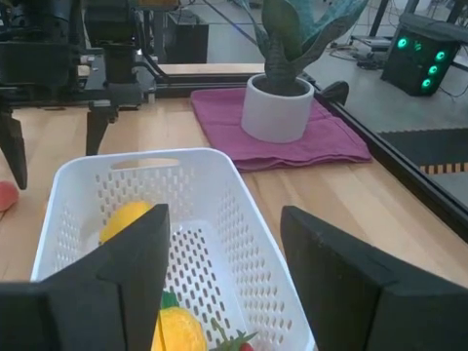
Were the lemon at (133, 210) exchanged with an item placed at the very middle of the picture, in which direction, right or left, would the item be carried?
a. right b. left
b. left
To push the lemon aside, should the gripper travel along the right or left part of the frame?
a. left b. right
a. left
